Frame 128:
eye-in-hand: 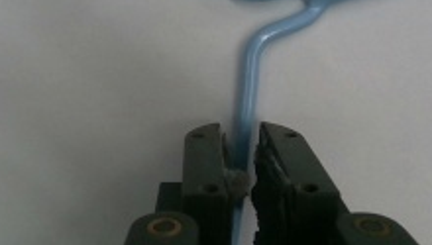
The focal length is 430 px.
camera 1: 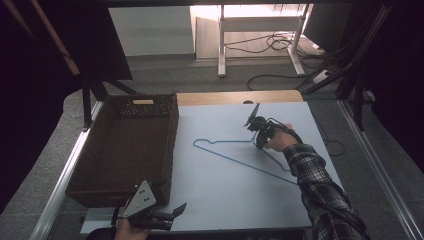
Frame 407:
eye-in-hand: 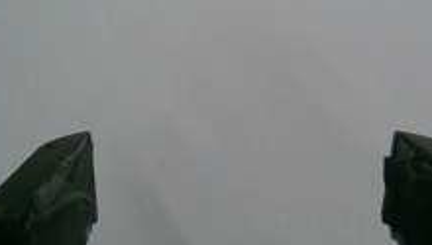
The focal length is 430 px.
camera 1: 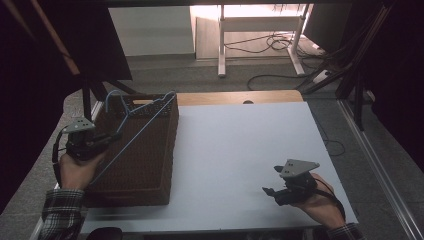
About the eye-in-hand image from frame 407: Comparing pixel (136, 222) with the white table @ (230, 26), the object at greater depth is the white table @ (230, 26).
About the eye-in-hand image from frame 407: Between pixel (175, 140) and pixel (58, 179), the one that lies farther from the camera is pixel (175, 140).
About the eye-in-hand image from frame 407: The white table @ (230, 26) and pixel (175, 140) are 0.080 m apart.
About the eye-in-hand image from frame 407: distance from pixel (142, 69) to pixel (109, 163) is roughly 0.055 m
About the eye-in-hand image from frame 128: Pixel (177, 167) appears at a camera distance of 0.112 m.
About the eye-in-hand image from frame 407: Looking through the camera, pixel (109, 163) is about 0.195 m away.
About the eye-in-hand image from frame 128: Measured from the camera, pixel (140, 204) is 0.114 m away.
